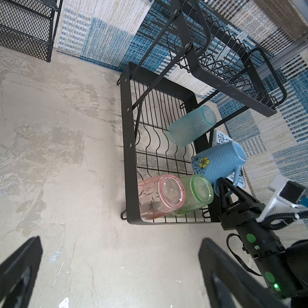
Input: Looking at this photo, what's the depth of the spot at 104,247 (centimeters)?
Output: 33.3 centimeters.
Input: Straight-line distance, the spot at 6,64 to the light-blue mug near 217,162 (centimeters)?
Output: 53.7 centimeters.
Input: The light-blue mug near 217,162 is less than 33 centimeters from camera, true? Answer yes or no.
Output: No.
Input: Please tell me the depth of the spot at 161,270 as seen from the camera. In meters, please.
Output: 0.396 meters.
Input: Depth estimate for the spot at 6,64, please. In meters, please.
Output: 0.327 meters.
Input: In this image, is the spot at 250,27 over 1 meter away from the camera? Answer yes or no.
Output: No.
